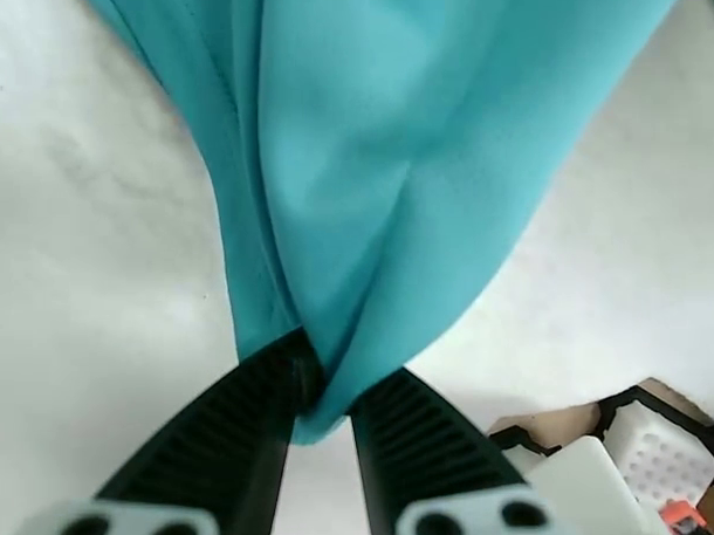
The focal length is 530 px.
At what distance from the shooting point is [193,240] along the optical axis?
7.31 inches

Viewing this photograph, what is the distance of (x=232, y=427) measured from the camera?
0.097 meters

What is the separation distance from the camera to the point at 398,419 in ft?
0.344

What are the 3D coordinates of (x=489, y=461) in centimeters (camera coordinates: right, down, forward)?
(2.3, 3.3, 9.0)

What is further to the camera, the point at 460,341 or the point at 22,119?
the point at 460,341

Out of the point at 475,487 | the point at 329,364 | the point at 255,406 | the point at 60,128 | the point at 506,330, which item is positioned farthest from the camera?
the point at 506,330

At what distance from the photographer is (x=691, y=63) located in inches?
6.71

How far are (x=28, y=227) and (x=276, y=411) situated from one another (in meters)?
0.128

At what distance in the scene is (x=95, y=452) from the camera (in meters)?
0.230

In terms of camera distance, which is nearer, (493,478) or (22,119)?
(493,478)

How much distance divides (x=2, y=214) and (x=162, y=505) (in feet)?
0.465

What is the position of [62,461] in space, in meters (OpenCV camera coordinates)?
(-0.130, 0.086, 0.231)

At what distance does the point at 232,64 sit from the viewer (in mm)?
146

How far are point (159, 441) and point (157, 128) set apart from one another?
109mm

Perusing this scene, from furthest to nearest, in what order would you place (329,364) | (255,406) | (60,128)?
(60,128)
(329,364)
(255,406)

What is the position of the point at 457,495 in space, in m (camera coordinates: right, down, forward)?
(0.016, 0.035, 0.082)

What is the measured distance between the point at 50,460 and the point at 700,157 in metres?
0.286

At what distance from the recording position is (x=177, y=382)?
21.5 cm

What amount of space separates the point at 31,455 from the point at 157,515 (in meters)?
0.199

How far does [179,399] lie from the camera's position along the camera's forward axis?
21.9 centimetres

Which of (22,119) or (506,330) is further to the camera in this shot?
(506,330)

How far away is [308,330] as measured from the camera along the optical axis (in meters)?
0.133

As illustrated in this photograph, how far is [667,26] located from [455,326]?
0.402ft
